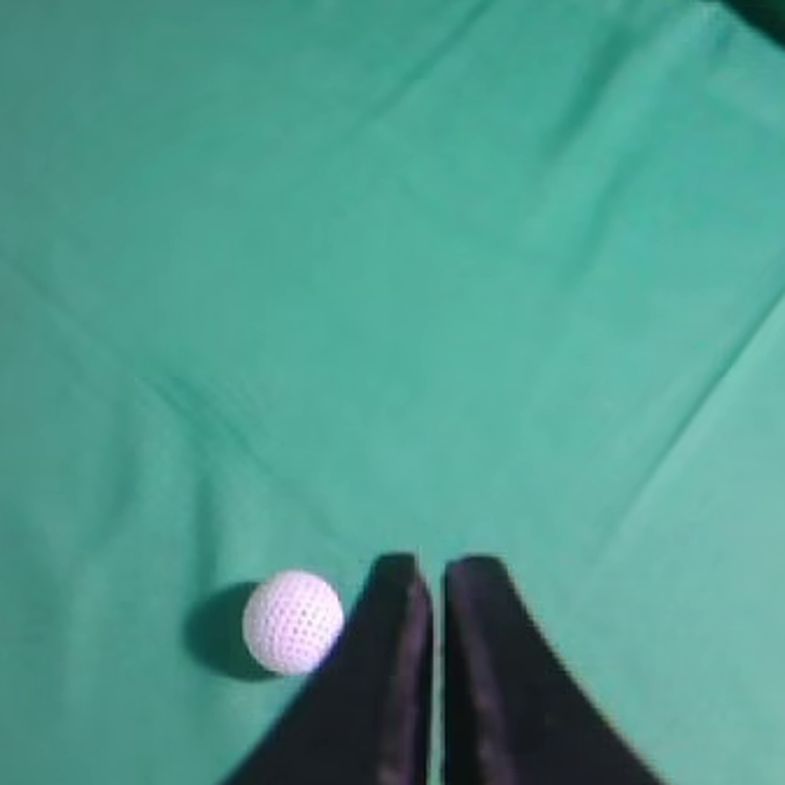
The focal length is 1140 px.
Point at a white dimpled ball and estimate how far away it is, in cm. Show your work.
Position in the image: (296, 618)
Edges: (265, 667), (317, 576)
Apparent span = sqrt((317 - 265)^2 + (667 - 576)^2) = 105 px
Physical span: about 3.9 cm
Depth = focal length * physical span / apparent span = 1140 * 3.9 / 105 = 42.3 cm
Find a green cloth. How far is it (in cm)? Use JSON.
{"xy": [399, 222], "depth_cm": 57.2}
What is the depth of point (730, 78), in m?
0.62
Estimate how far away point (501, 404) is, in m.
0.53
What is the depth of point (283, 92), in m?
0.60
